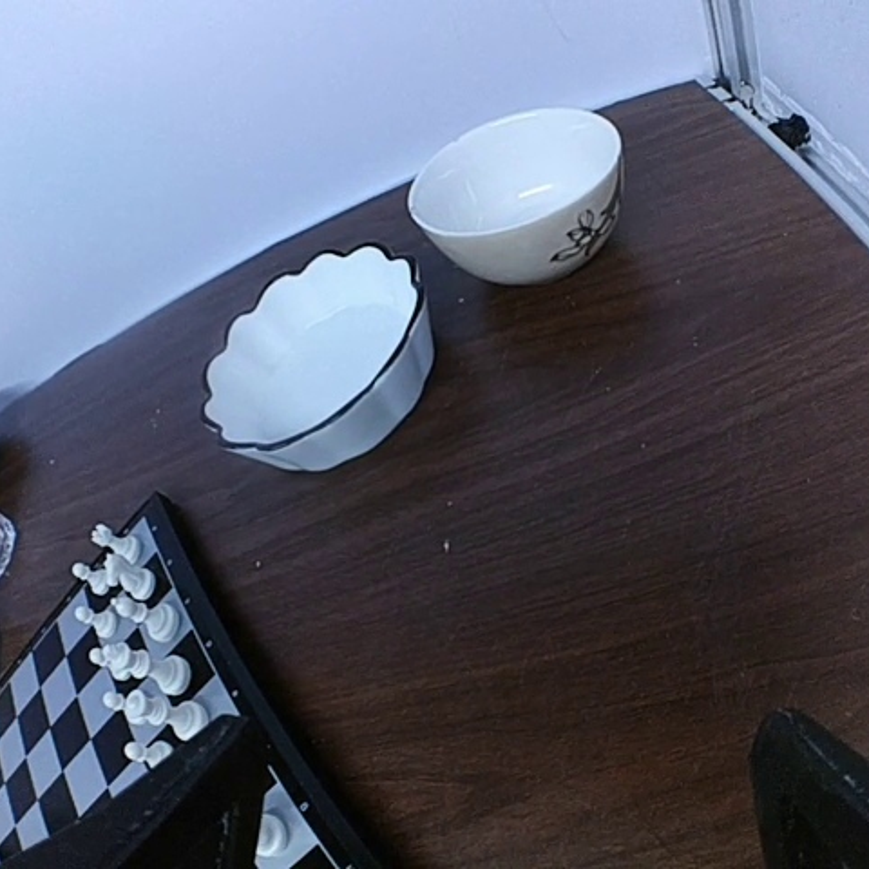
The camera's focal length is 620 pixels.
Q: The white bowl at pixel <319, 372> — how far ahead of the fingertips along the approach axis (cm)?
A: 26.8cm
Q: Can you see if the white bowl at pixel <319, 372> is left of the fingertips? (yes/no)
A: yes
